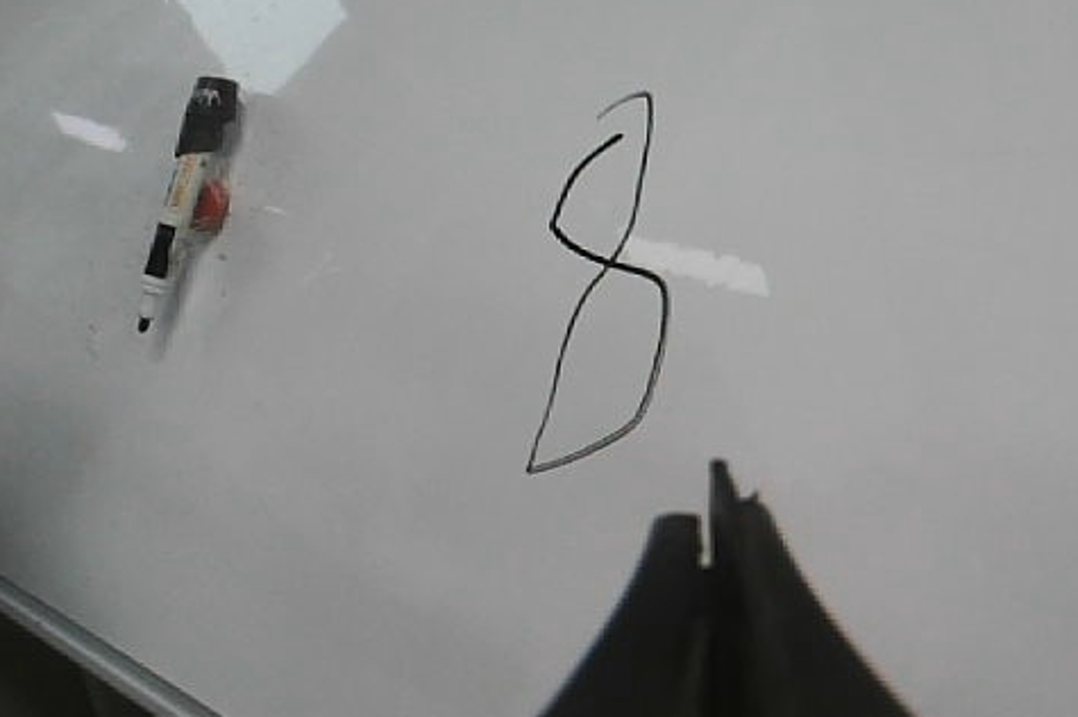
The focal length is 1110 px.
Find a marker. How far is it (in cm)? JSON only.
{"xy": [212, 110], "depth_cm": 58.7}
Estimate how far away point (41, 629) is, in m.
0.617
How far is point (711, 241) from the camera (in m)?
0.456
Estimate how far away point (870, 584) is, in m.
0.396
